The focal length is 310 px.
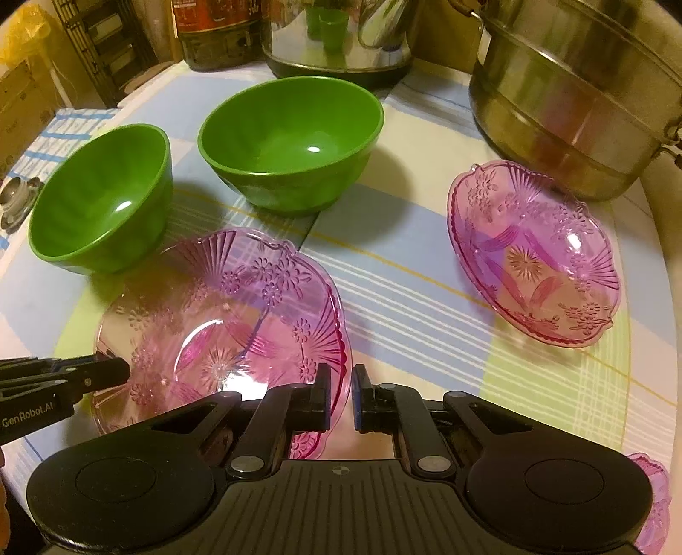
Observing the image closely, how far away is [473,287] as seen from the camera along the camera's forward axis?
0.248 meters

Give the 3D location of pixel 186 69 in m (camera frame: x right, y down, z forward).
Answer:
(-0.266, -0.391, 0.410)

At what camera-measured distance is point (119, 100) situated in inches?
51.96

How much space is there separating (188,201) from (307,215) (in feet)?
0.408

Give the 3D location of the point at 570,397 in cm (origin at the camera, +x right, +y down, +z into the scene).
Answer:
(19.6, 8.8, 20.7)

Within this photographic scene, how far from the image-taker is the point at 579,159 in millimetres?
240

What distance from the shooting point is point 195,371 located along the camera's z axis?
0.192 meters

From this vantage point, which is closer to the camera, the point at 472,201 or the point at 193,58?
the point at 472,201

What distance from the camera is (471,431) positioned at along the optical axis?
0.066m

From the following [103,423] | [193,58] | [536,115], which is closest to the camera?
[103,423]

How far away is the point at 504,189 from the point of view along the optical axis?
0.272m

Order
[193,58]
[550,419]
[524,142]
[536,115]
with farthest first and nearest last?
[193,58] > [524,142] > [536,115] > [550,419]

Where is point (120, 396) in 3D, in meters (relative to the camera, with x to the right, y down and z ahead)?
(-0.139, 0.066, 0.161)

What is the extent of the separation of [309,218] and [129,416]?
0.213 m

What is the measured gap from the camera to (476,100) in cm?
31.4

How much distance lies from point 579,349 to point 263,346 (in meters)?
0.270

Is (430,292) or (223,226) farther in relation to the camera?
(223,226)

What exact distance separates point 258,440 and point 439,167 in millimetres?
321

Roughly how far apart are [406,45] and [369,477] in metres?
0.478

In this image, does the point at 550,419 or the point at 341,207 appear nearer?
the point at 550,419

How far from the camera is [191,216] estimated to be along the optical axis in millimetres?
276

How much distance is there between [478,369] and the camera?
0.219 meters
